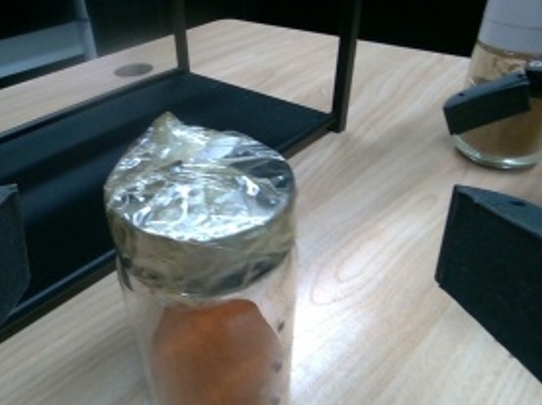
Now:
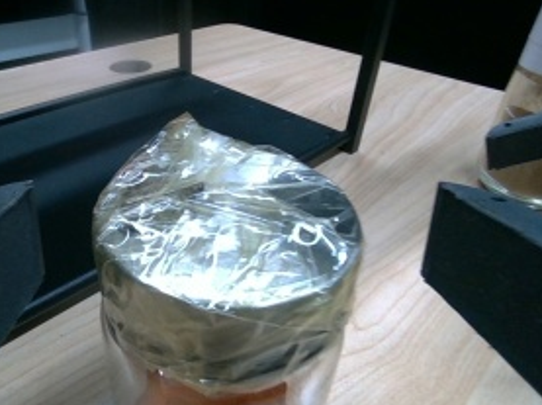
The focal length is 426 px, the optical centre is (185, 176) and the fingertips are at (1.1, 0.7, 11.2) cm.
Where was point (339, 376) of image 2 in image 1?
[324, 317]
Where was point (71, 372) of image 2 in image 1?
[100, 332]
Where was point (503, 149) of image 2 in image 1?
[459, 117]
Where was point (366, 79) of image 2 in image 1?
[345, 62]
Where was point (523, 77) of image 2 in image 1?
[482, 50]
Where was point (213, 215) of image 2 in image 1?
[187, 182]
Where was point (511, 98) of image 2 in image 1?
[475, 70]
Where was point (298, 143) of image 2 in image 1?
[288, 128]
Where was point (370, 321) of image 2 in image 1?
[351, 274]
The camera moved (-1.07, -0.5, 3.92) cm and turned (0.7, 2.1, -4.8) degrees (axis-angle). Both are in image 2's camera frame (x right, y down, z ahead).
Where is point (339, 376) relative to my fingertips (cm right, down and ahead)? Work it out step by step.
Match in image 1: (324, 317)
Lens distortion: small
Corrected for the turn = (324, 317) rotated by (-0.7, -2.1, 4.8) degrees = (295, 332)
Disparity in x = 295 − 339 = -44 px
Pixels from centre = 295 − 185 = 110 px
Depth = (focal length × move right − pixels from centre × move ahead) ÷ disparity = (426 × (-1.07) − 110 × 3.92) ÷ (-44) = (-455.82 − 431.2) ÷ (-44) = -887.02 ÷ (-44) = 20.2 cm
Right of the camera ≈ 7.4 cm
Down from the camera ≈ 9.6 cm
From the fingertips = (right, down, depth) − fingertips = (7.4, 9.6, 20.2) − (1.1, 0.7, 11.2) = (6.3, 8.9, 9.0) cm
Between the fingers? no
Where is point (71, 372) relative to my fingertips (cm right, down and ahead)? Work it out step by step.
Match in image 1: (100, 332)
Lens distortion: small
Corrected for the turn = (100, 332) rotated by (-0.7, -2.1, 4.8) degrees = (70, 331)
Disparity in y = 331 − 372 = -41 px
Pixels from centre = 331 − 176 = 155 px
Depth = (focal length × move down − pixels from centre × move ahead) ÷ disparity = (426 × (-0.5) − 155 × 3.92) ÷ (-41) = (-213 − 607.6) ÷ (-41) = -820.6 ÷ (-41) = 20.0 cm
Right of the camera = (x − centre x) × depth ÷ focal length = (71 − 185) × 20.0 ÷ 426 = -5.4 cm
Down from the camera = (y − centre y) × depth ÷ focal length = (372 − 176) × 20.0 ÷ 426 = 9.2 cm
From the fingertips = (right, down, depth) − fingertips = (-5.4, 9.2, 20.0) − (1.1, 0.7, 11.2) = (-6.5, 8.5, 8.8) cm
Between the fingers? no
